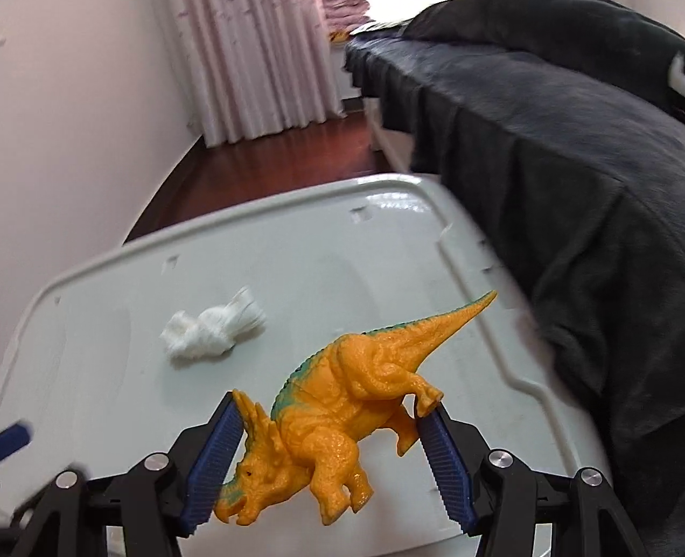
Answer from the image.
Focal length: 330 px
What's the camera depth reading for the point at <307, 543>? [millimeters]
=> 140
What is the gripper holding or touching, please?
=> An orange and green toy dinosaur
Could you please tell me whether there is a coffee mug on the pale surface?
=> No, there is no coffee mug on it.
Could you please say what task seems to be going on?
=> Picking up or moving a toy
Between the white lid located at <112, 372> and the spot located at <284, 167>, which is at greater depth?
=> spot located at <284, 167>
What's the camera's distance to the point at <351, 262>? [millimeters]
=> 307
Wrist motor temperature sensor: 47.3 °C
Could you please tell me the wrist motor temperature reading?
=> The wrist motor temperature reading is 47.3 °C.
